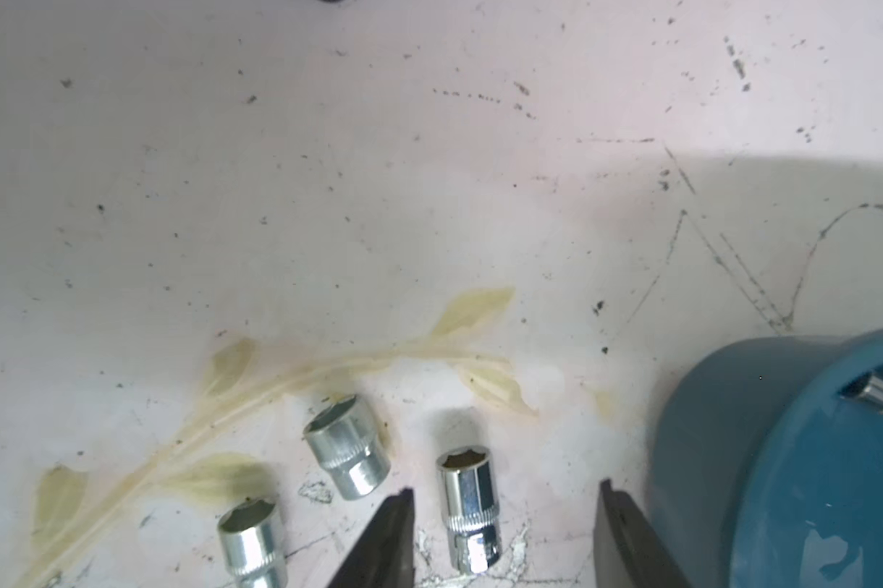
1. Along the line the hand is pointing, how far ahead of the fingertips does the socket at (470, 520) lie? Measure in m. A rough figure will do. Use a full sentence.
The approach-axis offset between the TCP and the socket at (470, 520) is 0.03 metres.
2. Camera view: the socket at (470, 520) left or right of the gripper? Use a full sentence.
In this image, the socket at (470, 520) sits on the gripper's left.
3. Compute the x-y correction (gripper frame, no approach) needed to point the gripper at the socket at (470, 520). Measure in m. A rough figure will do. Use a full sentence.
The in-plane displacement from the gripper axis to the socket at (470, 520) amounts to 0.01 metres left and 0.04 metres down.
